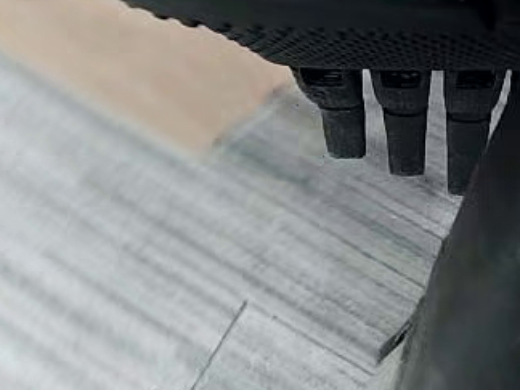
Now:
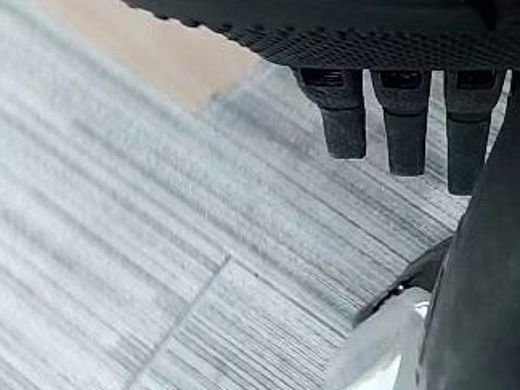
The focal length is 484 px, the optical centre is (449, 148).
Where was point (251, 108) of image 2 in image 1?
[255, 149]
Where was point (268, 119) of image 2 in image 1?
[273, 158]
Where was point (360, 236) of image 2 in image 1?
[375, 267]
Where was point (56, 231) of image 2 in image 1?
[73, 293]
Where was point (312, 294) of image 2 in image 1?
[334, 331]
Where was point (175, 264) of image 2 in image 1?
[194, 314]
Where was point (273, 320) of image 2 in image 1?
[297, 361]
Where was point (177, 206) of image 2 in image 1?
[190, 255]
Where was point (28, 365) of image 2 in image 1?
out of view
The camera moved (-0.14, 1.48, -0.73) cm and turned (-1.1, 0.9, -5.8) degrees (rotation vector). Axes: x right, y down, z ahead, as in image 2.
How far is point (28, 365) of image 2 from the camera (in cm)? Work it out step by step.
Same point in image 1: out of view, so can't triangulate
Depth by eye: about 54.7 cm
